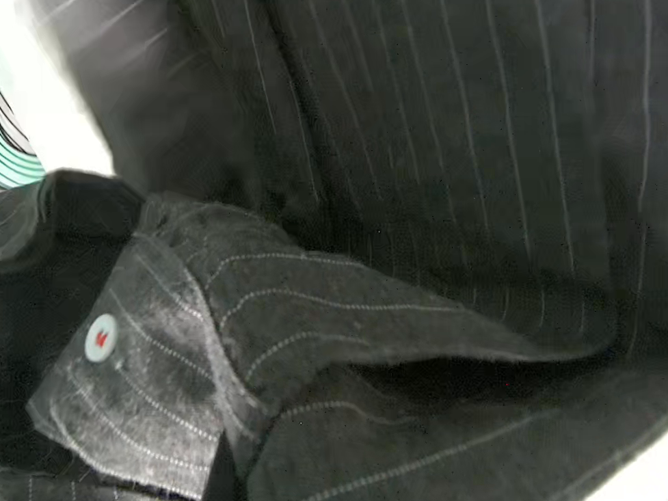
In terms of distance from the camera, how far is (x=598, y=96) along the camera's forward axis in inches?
4.95

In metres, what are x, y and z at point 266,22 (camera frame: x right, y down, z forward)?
(-0.026, -0.083, 0.168)

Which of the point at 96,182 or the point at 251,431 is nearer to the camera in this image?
the point at 251,431

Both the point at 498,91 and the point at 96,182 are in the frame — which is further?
the point at 96,182

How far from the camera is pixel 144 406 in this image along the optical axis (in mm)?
111

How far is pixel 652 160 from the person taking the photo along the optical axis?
128mm

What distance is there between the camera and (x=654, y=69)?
0.117 m

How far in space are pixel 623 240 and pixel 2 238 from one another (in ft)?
0.661

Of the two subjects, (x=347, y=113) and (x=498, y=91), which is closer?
(x=498, y=91)

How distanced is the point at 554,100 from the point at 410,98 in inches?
1.61

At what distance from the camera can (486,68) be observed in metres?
0.136

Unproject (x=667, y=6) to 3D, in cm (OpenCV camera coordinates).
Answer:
(7.0, -5.0, 10.9)

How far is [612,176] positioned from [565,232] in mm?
22

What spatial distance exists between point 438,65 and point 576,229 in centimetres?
6.0

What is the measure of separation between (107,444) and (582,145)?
0.468 feet

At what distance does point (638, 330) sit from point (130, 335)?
14.7 cm

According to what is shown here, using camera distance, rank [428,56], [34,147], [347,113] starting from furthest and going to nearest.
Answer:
[34,147], [347,113], [428,56]

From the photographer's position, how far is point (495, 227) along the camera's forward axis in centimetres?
16.7

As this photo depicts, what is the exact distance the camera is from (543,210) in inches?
6.02

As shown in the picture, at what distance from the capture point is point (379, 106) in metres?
0.164

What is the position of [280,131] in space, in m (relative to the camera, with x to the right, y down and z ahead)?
(-0.023, -0.047, 0.190)

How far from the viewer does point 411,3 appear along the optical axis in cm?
13.5

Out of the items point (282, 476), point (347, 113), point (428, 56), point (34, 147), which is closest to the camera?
point (282, 476)
